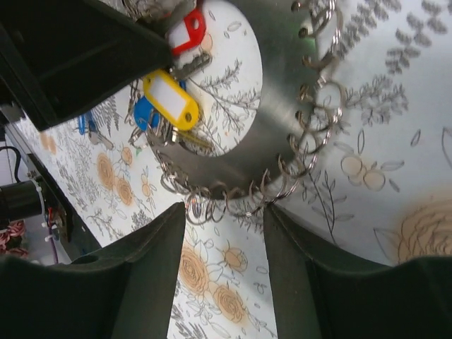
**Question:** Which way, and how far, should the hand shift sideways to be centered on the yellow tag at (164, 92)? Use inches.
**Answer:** Something like 1.5 in to the left.

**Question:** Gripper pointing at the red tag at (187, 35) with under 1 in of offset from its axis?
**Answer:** No

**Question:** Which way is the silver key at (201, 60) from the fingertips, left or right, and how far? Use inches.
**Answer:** Best guess: 0.5 in to the left.

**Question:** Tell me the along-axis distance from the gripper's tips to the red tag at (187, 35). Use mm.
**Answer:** 86 mm along the approach axis.

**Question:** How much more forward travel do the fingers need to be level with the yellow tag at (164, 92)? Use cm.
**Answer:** That'd be 7.1 cm.

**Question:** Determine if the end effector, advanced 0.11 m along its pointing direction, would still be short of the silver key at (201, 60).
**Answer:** No

